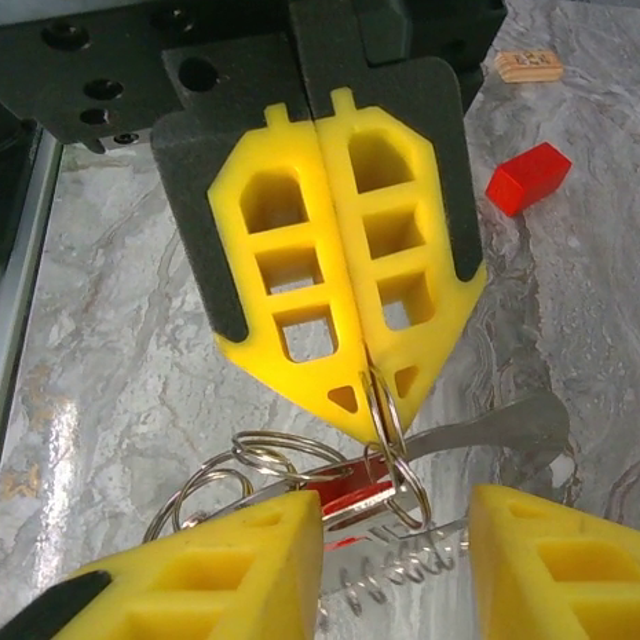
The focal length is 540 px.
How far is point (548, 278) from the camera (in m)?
0.387
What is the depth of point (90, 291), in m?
0.315
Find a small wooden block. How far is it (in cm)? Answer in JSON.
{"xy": [516, 65], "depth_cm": 50.6}
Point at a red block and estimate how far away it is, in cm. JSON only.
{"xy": [529, 178], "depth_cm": 39.6}
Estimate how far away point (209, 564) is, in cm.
7.2
